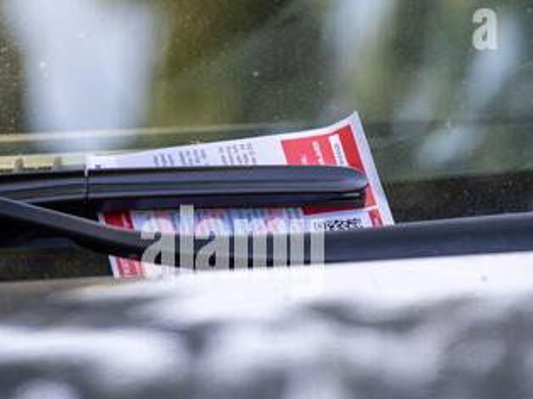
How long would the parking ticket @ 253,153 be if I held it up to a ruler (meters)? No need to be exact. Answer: around 0.17 meters
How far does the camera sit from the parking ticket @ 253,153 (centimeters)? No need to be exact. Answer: I'd estimate 107 centimeters.
